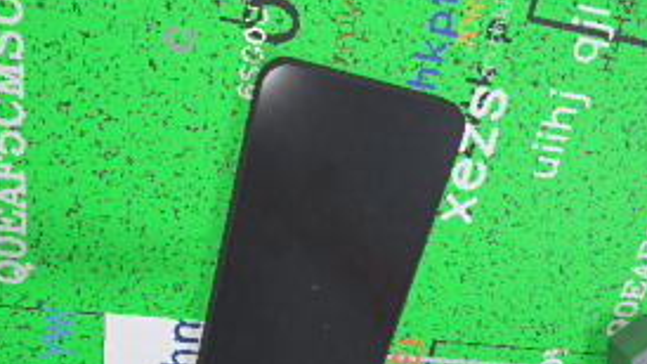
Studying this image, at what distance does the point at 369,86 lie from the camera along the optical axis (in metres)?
0.190

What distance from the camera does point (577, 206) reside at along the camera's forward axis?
0.223 m

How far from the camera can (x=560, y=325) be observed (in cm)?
23.8

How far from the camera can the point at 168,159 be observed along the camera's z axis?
195 mm

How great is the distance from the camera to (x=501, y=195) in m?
0.217

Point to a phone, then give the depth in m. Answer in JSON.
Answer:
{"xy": [317, 249], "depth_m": 0.203}

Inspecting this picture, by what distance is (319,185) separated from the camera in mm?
197
